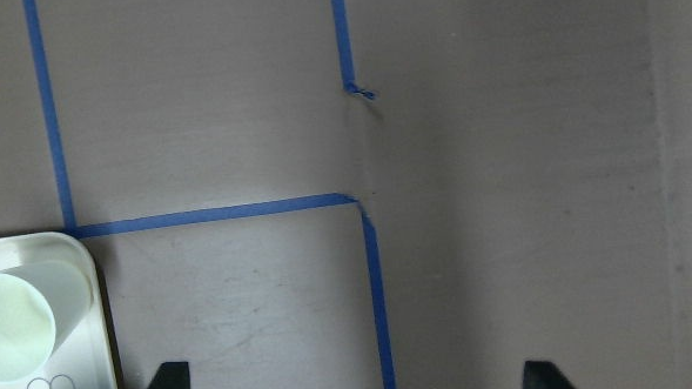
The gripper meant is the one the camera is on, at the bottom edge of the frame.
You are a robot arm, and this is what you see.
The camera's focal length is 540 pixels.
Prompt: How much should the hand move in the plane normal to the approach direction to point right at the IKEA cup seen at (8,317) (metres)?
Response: 0.271 meters to the left; 0.092 meters down

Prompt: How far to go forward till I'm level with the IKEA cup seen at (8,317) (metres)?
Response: 0.279 meters

